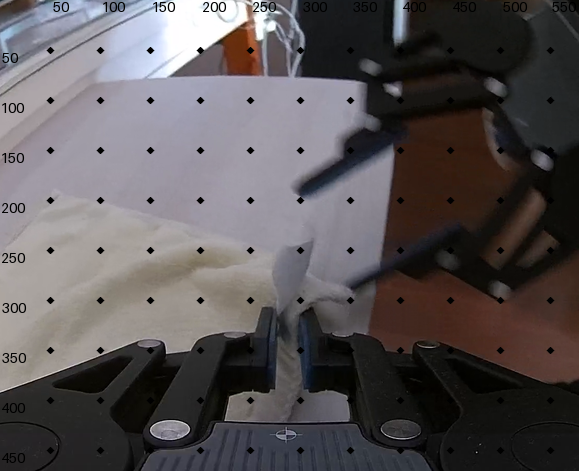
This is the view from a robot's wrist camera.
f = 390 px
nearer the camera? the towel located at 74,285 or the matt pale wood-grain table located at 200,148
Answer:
The towel
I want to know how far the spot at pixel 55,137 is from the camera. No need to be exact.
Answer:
Roughly 360 millimeters
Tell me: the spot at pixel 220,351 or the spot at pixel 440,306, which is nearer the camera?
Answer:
The spot at pixel 220,351
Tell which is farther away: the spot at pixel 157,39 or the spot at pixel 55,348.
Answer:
The spot at pixel 157,39
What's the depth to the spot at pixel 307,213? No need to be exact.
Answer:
Roughly 244 millimeters
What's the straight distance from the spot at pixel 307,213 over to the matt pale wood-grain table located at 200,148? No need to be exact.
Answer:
Roughly 122 millimeters
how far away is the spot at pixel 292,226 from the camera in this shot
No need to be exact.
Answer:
Roughly 238 millimeters
